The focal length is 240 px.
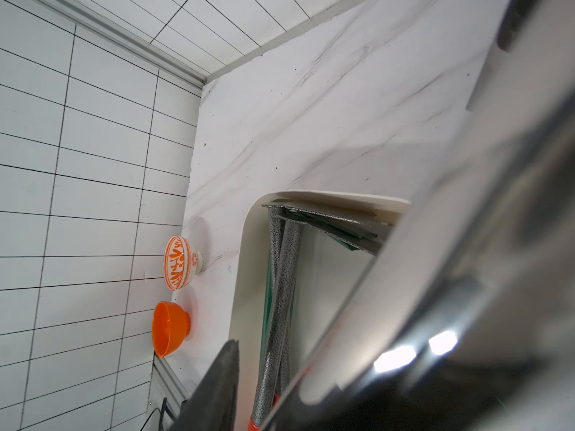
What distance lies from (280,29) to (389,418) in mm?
529

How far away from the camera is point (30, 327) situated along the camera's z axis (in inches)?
19.46

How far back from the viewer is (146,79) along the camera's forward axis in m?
0.599

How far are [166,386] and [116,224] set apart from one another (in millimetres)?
406

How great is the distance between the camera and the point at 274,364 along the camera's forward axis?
280 millimetres

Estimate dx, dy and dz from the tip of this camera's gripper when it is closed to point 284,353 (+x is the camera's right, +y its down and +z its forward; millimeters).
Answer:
(-4, 109, 203)

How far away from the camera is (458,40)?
25.7cm

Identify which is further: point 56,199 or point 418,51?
point 56,199

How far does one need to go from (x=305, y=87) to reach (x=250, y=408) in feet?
1.551

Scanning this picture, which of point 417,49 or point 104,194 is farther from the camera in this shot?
point 104,194

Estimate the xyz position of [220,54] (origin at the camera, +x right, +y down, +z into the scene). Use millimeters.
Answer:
(-153, -344, 550)

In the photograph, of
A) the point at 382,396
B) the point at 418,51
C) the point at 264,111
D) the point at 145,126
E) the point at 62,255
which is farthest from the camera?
the point at 145,126

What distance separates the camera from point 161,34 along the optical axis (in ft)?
1.721

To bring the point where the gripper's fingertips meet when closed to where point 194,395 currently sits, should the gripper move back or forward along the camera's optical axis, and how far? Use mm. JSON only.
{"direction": "back", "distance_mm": 28}

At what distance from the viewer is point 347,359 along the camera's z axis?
158 millimetres

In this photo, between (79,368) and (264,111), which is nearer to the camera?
(264,111)

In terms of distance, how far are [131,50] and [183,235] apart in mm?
433

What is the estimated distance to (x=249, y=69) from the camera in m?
0.529

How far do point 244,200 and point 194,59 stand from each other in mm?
373

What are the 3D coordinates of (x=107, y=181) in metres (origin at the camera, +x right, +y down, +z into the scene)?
(-0.426, -0.074, 0.565)

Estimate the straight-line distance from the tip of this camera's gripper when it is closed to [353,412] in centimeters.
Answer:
3.7

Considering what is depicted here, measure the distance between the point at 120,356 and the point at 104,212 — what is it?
0.352m

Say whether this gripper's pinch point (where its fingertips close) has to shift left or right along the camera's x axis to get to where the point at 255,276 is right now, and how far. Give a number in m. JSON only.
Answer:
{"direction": "left", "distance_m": 0.047}

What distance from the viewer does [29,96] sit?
46.8cm

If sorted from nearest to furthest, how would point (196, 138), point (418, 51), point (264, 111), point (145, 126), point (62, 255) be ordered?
point (418, 51) < point (264, 111) < point (62, 255) < point (145, 126) < point (196, 138)

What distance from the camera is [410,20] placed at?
295 millimetres

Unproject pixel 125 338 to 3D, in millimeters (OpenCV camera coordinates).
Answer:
(-421, 296, 620)
